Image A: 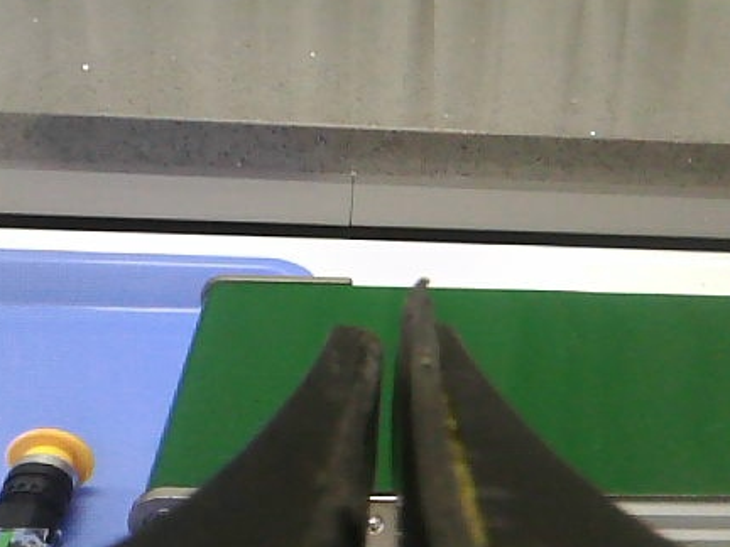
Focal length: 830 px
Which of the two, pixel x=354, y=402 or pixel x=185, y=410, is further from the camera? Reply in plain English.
The more distant is pixel x=185, y=410.

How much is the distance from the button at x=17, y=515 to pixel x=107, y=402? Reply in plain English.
It's about 10.7 centimeters.

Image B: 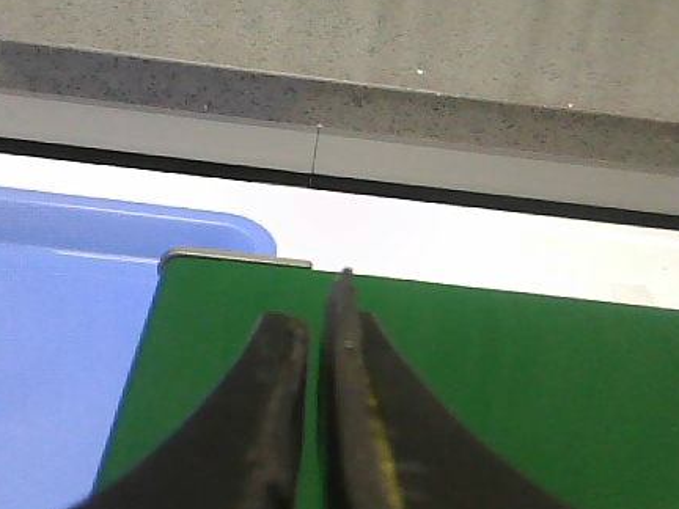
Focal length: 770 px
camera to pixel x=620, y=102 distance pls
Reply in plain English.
Looks like 56.6 centimeters.

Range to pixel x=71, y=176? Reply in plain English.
Depth: 56.8 centimeters.

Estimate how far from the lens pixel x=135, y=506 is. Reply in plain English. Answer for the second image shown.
6.6 centimeters or so.

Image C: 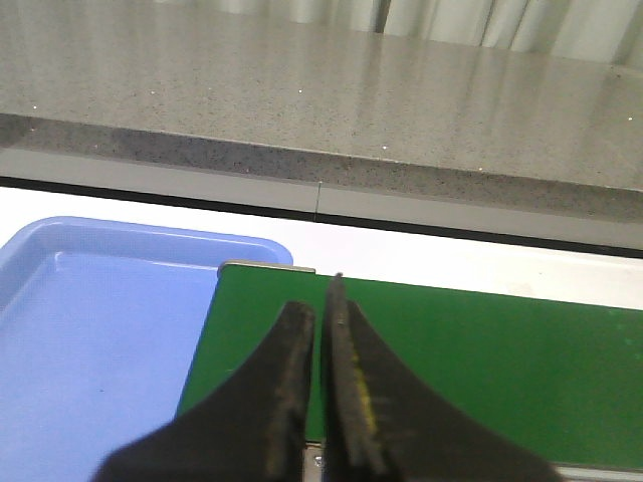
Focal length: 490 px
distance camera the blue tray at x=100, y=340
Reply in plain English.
Estimated at 41.3 centimeters.

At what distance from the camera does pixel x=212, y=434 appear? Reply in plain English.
Approximately 6.4 centimeters.

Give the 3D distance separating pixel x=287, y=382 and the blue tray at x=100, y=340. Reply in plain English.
My estimate is 38.5 centimeters.

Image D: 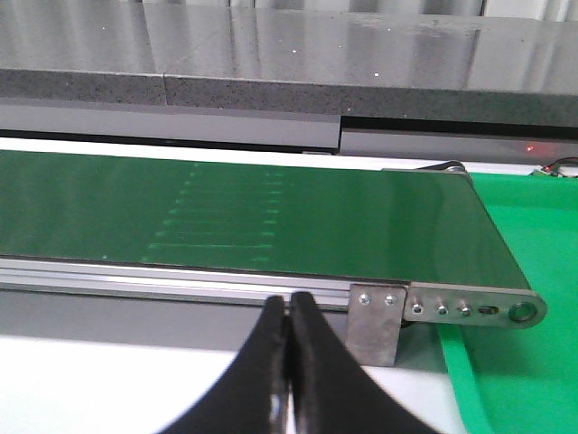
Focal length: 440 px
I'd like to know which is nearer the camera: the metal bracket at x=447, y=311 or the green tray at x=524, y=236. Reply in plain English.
The closer one is the metal bracket.

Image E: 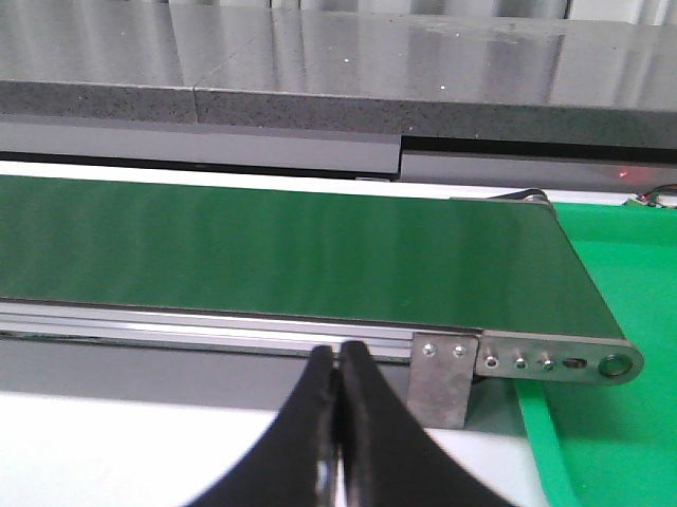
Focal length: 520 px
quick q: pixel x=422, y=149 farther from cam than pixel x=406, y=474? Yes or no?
yes

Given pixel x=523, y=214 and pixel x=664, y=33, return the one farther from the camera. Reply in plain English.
I think pixel x=664, y=33.

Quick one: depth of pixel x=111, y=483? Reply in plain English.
Pixel x=111, y=483 sits about 27.0 centimeters away.

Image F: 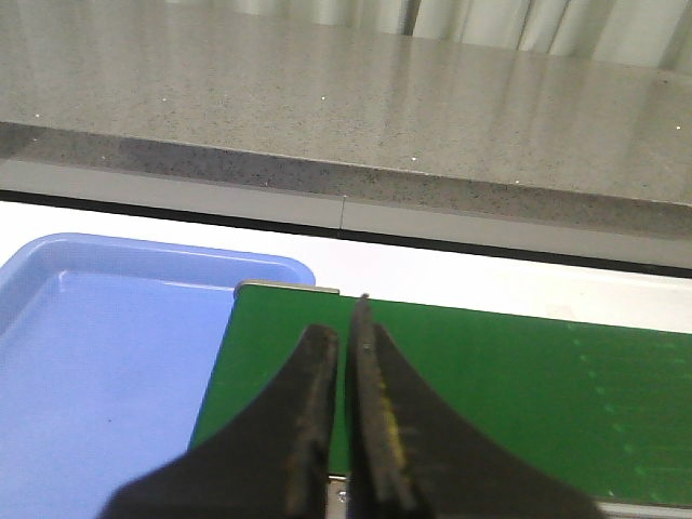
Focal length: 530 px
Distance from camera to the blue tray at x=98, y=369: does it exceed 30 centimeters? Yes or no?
yes

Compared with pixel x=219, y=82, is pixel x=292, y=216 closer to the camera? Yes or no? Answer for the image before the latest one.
yes

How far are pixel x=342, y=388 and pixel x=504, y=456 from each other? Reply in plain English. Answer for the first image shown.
Approximately 2.3 centimeters.

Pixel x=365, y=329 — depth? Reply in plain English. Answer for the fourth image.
Estimated at 28.7 centimeters.

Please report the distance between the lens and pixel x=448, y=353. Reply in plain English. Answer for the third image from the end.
It's roughly 27.9 centimeters from the lens.

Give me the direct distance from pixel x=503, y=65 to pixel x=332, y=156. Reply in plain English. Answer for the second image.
Estimated: 15.4 centimeters.

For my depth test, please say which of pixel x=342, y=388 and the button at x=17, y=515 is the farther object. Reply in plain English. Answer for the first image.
The button at x=17, y=515 is the farther one.

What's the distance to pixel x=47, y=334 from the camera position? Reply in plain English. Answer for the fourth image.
32.1 centimeters or so.

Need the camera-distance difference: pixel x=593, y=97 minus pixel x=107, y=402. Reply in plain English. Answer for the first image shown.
21.2 centimeters behind.

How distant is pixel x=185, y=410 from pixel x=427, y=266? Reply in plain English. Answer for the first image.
It's about 27.9 centimeters.

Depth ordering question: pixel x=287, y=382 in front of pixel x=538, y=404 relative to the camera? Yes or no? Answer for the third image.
yes

